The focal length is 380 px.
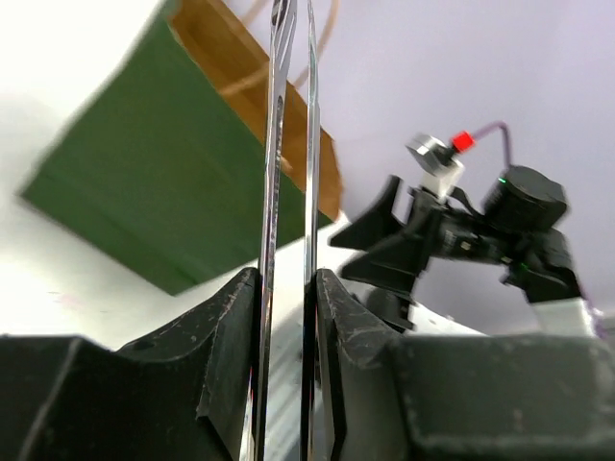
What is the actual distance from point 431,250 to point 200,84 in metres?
0.27

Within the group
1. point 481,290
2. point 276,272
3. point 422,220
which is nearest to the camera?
point 422,220

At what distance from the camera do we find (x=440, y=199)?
0.41 m

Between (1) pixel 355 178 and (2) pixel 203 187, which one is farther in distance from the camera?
(1) pixel 355 178

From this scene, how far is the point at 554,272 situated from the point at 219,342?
1.485ft

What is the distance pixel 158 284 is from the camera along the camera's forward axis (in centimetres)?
47.4

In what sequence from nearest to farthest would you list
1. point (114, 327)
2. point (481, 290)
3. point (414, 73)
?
point (114, 327) → point (414, 73) → point (481, 290)

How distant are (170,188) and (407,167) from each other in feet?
1.92

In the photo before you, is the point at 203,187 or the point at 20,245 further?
the point at 20,245

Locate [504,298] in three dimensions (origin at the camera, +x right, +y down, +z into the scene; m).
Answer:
(0.443, 0.139, 0.811)

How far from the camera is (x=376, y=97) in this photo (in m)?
0.78

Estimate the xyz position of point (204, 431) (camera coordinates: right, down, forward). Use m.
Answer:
(-0.018, 0.038, 0.071)

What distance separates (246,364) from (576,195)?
0.76 m

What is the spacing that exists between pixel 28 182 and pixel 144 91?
201 mm

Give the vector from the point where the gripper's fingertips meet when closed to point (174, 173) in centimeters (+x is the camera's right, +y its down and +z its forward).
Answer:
(-10.5, -7.0, 18.0)

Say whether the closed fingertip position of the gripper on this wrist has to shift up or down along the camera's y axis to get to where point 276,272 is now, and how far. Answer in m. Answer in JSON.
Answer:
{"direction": "down", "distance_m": 0.047}

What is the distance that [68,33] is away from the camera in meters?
0.53

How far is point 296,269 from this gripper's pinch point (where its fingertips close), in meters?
0.53

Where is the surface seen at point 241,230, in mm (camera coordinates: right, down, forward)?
(-56, -4, 362)

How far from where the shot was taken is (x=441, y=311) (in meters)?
0.90

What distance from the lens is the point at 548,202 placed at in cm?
37.7

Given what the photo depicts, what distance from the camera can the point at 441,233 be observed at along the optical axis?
39.2 cm

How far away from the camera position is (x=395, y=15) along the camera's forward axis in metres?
0.70

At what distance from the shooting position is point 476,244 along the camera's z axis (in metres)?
0.41

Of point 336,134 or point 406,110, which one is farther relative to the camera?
point 336,134

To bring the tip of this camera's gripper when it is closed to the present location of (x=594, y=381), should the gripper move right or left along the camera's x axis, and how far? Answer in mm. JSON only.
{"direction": "right", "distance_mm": 30}

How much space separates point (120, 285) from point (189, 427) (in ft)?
1.42
